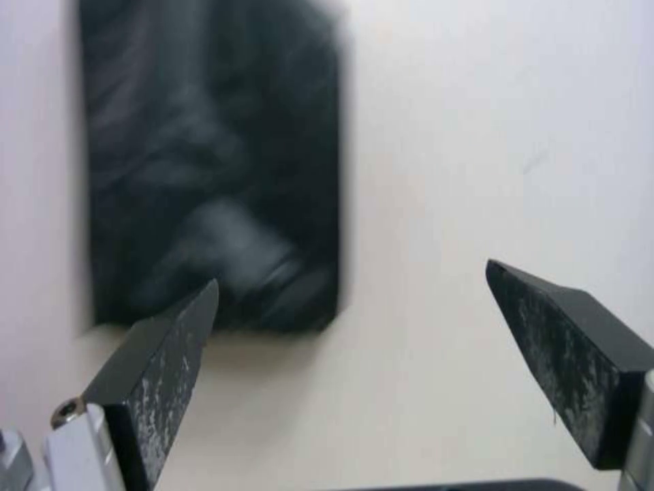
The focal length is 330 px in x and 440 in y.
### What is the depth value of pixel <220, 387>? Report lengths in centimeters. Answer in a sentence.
Pixel <220, 387> lies at roughly 46.0 centimeters from the camera.

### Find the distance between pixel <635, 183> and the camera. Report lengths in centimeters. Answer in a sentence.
From where the picture was taken, pixel <635, 183> is about 44.1 centimeters away.

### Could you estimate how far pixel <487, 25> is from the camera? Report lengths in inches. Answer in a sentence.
The camera sees pixel <487, 25> at a depth of 16.2 inches.

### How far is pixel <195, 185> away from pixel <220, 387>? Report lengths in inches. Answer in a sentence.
The estimated distance from pixel <220, 387> to pixel <195, 185> is 8.6 inches.

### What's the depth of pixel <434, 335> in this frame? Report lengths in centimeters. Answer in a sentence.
The estimated depth of pixel <434, 335> from the camera is 46.0 centimeters.

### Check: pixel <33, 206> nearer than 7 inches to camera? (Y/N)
N

